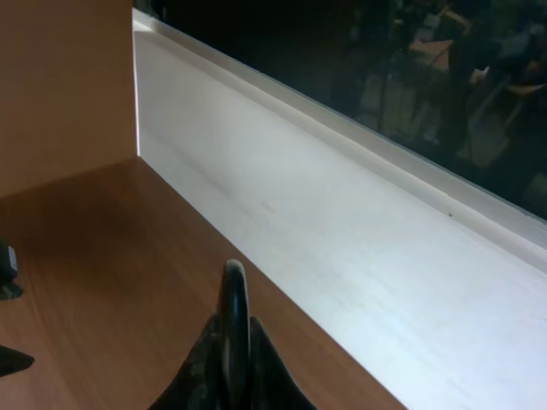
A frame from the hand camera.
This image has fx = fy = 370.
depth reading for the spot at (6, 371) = 12.9 inches
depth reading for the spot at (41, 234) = 30.8 inches
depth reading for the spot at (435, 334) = 22.2 inches
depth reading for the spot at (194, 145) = 33.8 inches
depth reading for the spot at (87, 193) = 36.1 inches
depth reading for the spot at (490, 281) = 19.0 inches
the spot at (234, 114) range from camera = 28.3 inches
